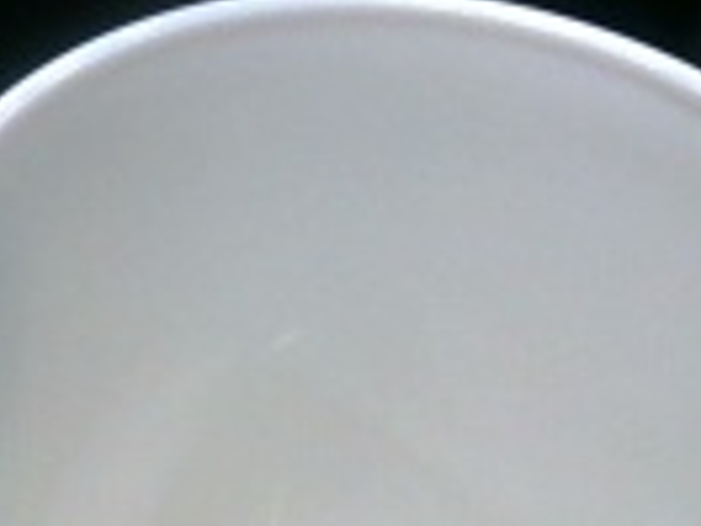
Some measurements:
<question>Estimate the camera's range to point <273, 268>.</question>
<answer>5.0 inches</answer>
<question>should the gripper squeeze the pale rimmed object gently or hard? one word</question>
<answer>Gently</answer>
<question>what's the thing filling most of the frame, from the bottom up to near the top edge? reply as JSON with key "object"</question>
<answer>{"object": "smooth whitish-grey surface with a curved white rim"}</answer>
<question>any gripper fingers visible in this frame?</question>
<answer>No, none in view.</answer>
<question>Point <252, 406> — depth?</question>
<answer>5.3 inches</answer>
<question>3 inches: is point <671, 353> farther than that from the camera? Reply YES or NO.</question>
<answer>YES</answer>
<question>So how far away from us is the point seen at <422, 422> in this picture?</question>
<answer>5.5 inches</answer>
